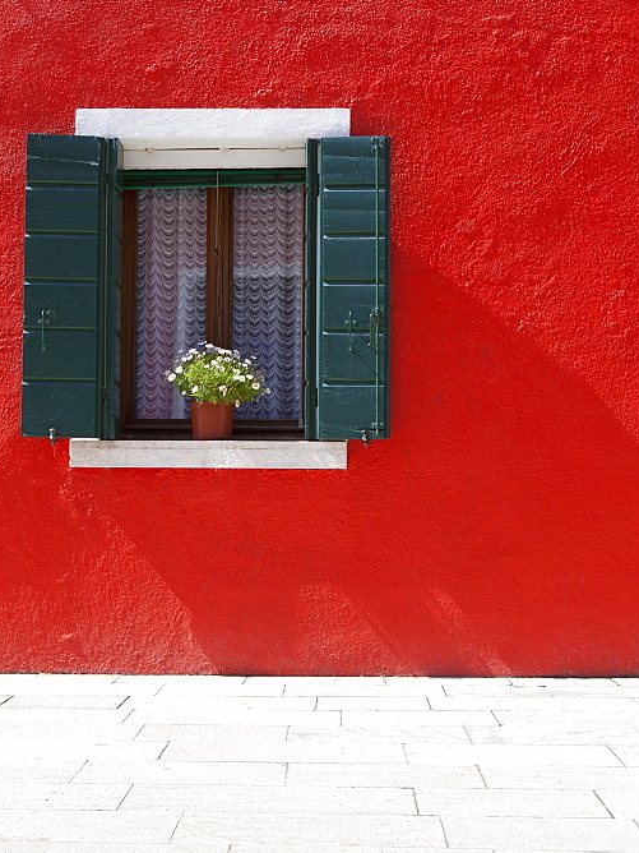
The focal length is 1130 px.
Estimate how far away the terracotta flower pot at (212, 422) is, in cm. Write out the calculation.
Edge pixels: (190, 420), (233, 420)
Real span ≈ 22.1 cm
Apparent span = 233 - 190 = 43 px
Distance from the camera = focal length * real span / apparent span = 1130 * 22.1 / 43 = 580.8 cm
